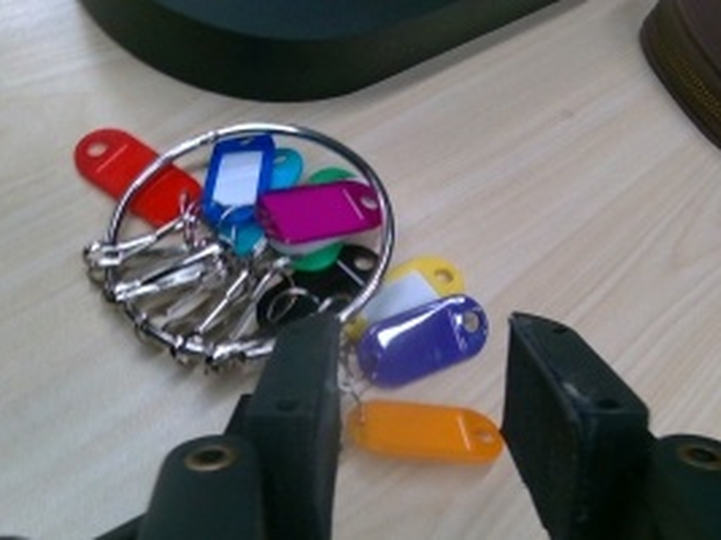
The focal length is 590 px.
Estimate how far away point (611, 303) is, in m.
0.220
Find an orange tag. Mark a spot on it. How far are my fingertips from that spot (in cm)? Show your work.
Where the fingertips would meet: pixel (417, 363), depth ≈ 11.4 cm
Orange tag: pixel (422, 433), depth ≈ 16.9 cm
Ahead = object depth - fingertip depth = 16.9 - 11.4 = 5.5 cm
Right of the fingertips ≈ 0.6 cm
Down from the fingertips ≈ 2.4 cm
Total distance = √(ahead² + right² + down²) = √(5.5² + 0.6² + 2.4²) = 6.0 cm
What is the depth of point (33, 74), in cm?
20.1
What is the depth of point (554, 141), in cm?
25.0
